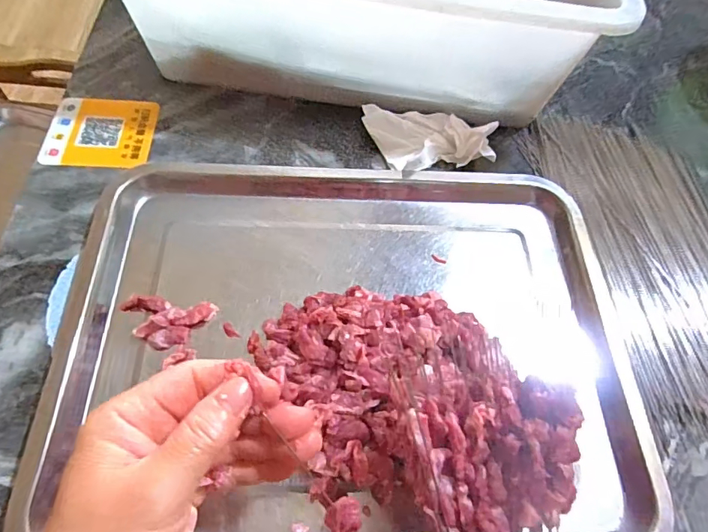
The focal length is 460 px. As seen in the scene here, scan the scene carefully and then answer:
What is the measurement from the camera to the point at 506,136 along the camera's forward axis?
0.468m

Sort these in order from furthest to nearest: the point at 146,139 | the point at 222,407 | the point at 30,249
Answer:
the point at 146,139 > the point at 30,249 > the point at 222,407

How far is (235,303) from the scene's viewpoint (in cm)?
34.9

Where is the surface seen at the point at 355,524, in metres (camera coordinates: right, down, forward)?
(0.001, 0.126, 0.226)

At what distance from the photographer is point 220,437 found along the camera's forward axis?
204 mm

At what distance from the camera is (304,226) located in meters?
0.385

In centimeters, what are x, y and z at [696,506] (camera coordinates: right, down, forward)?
(22.6, 15.9, 30.9)

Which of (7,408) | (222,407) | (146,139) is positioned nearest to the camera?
(222,407)

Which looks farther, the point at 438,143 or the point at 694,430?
the point at 438,143

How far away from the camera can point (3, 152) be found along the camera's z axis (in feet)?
1.954

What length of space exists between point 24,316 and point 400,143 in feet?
1.097

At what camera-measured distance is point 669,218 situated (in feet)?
1.386

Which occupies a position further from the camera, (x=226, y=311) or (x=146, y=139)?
(x=146, y=139)

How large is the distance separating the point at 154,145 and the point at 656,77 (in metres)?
0.567

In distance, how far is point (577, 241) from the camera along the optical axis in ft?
1.286

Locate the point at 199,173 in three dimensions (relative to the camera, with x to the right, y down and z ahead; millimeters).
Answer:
(-127, -76, 381)

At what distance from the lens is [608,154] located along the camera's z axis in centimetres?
45.6

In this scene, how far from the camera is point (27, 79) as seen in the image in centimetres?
63.4

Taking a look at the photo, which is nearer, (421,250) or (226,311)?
(226,311)

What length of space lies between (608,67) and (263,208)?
44.6 centimetres

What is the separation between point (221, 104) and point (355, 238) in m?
0.199

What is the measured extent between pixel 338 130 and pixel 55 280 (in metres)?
0.273

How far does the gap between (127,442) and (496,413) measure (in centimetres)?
17.4
